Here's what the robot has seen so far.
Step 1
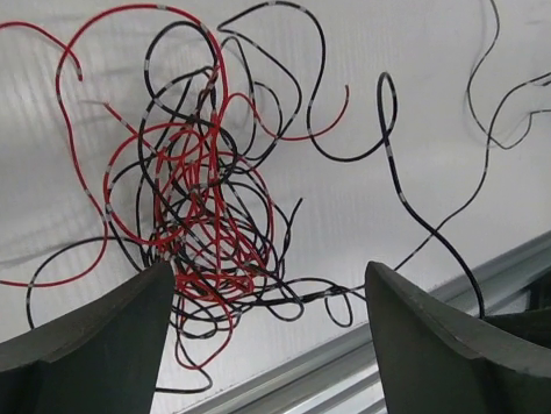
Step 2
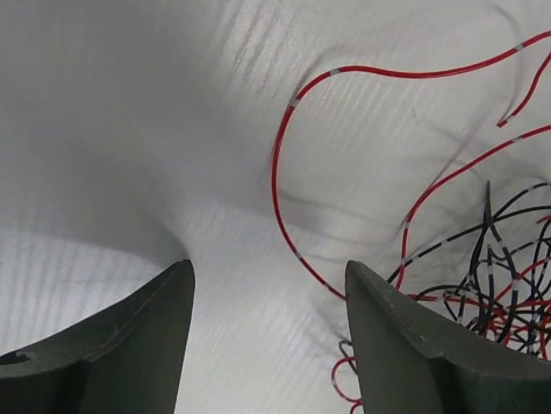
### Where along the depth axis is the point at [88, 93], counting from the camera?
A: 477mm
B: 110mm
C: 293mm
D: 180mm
B: 110mm

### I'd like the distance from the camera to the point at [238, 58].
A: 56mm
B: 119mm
B: 119mm

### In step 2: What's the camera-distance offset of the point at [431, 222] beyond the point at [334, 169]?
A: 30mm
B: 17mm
A: 30mm

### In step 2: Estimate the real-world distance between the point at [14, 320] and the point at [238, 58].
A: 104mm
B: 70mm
A: 104mm

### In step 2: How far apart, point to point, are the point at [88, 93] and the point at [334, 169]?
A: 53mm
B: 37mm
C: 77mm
C: 77mm

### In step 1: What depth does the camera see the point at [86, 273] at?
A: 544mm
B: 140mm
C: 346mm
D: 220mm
D: 220mm

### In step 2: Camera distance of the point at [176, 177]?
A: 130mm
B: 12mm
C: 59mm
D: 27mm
A: 130mm

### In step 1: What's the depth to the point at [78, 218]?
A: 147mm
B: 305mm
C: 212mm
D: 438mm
C: 212mm

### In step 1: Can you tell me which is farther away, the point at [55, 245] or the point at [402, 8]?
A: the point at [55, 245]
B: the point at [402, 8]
B: the point at [402, 8]

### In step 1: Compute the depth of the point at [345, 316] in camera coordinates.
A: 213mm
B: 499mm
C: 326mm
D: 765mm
C: 326mm

